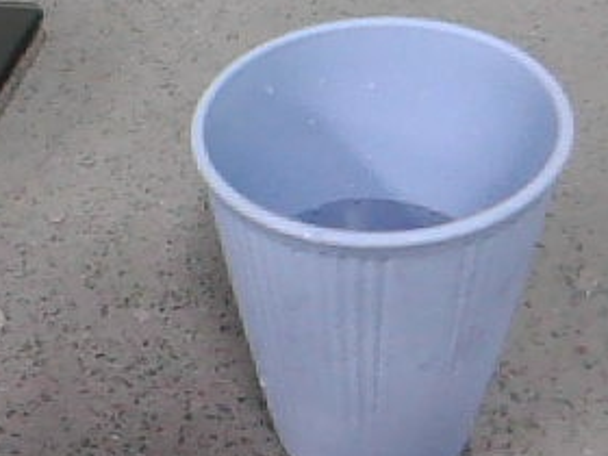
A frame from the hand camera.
Input: Ignore everything else; how wide is the pale blue ribbed cup in cm? Reply in plain English.
Output: 8 cm
Input: Compute the depth of the pale blue ribbed cup in camera coordinates. Measure in cm. Reply in plain English.
Output: That's 21 cm.
Input: The pale blue ribbed cup: how long in cm? Reply in plain English.
Output: Roughly 12 cm.
